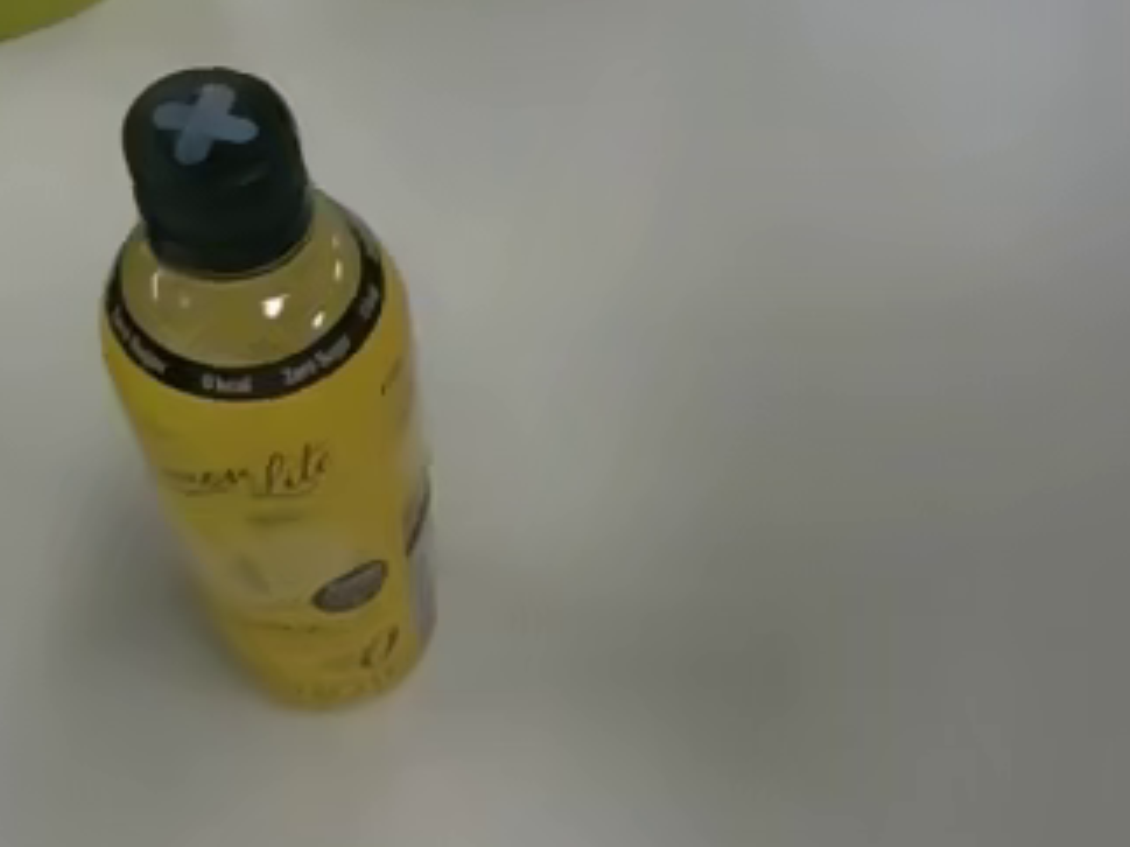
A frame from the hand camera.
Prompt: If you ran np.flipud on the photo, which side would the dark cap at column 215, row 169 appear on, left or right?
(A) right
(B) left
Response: (B) left

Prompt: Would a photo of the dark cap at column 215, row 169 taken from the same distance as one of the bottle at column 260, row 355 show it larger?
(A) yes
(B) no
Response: (B) no

